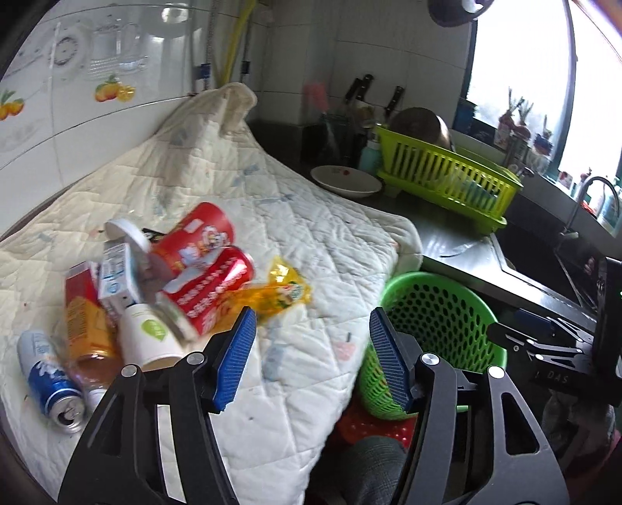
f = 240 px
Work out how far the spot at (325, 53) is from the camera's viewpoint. about 620 millimeters
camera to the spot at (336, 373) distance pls about 227 millimeters
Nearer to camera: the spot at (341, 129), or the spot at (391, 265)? the spot at (391, 265)
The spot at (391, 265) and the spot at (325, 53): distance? about 750 millimeters
